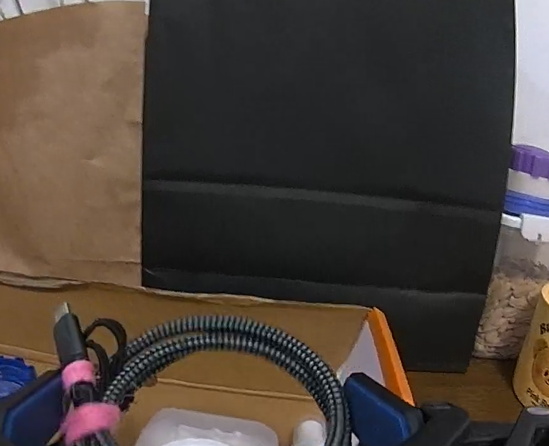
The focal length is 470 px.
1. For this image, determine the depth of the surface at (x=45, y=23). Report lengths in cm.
Roughly 34 cm.
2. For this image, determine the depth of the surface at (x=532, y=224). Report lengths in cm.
Roughly 31 cm.
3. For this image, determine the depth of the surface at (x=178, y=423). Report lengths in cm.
Roughly 20 cm.
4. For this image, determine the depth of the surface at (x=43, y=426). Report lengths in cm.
Roughly 10 cm.
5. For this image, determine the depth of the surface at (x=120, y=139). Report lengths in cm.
Roughly 36 cm.
